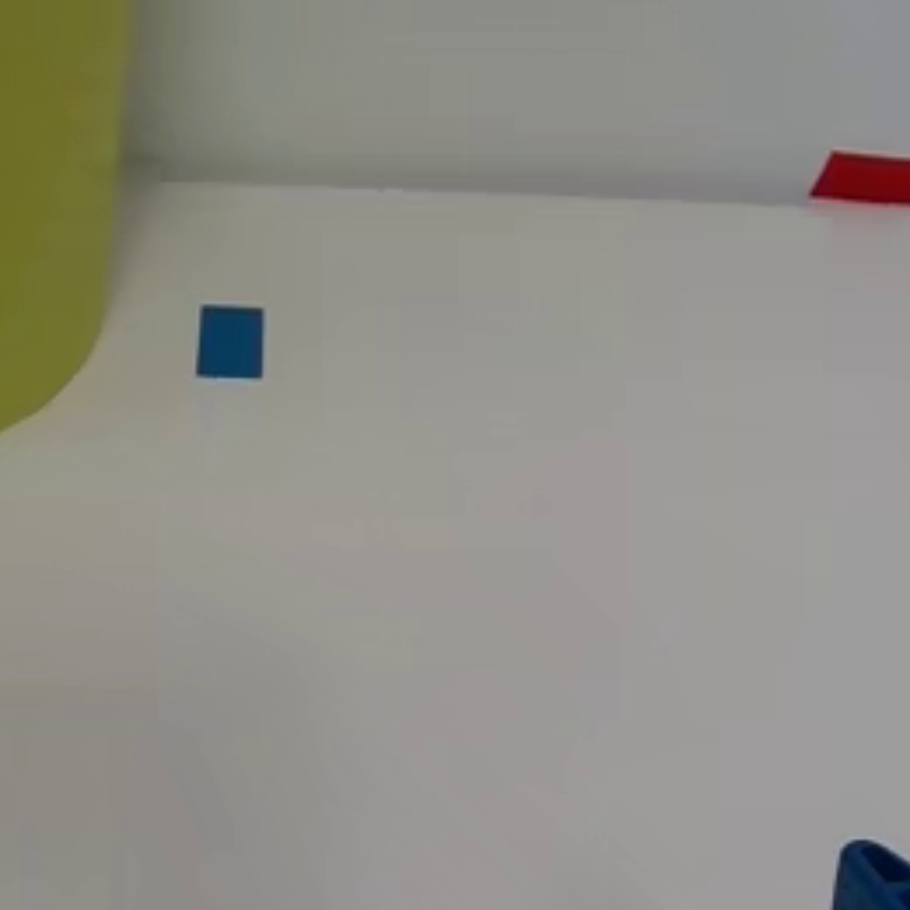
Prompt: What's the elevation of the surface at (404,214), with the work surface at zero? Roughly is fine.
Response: 0 mm

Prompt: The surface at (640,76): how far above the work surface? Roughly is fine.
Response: 42 mm

